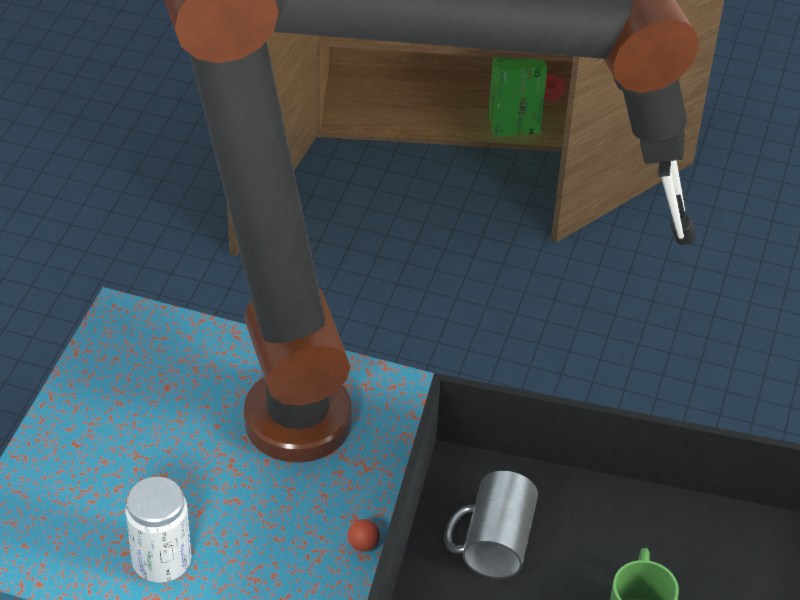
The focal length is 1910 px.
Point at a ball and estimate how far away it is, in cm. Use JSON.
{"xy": [363, 535], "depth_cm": 230.8}
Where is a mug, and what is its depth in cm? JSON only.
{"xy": [644, 581], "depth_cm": 226.6}
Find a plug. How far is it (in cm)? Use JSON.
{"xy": [686, 230], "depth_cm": 240.5}
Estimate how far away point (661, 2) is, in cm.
217.2
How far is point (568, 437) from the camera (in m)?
2.393
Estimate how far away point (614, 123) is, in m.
3.481
